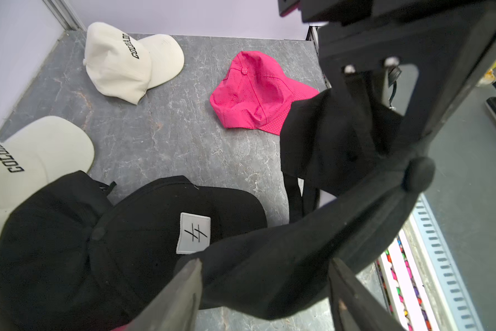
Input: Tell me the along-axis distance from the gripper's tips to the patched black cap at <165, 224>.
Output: 11.6 centimeters
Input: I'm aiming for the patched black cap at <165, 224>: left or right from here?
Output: left
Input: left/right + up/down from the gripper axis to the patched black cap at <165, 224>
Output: 12.1 centimeters to the left, 8.3 centimeters down
